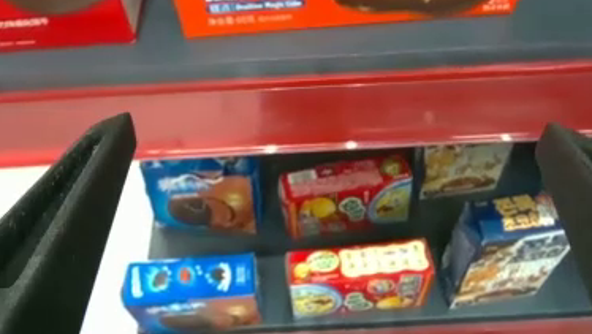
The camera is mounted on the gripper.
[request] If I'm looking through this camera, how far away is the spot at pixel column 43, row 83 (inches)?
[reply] About 9.4 inches.
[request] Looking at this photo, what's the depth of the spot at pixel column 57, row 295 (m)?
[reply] About 0.089 meters.
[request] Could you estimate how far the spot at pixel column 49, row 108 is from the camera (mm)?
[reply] About 239 millimeters.
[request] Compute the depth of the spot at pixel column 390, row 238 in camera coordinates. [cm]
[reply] About 62.3 centimeters.
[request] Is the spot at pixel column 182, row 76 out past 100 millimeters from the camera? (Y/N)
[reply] Y.
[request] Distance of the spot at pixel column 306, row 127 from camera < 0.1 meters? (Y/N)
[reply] N.
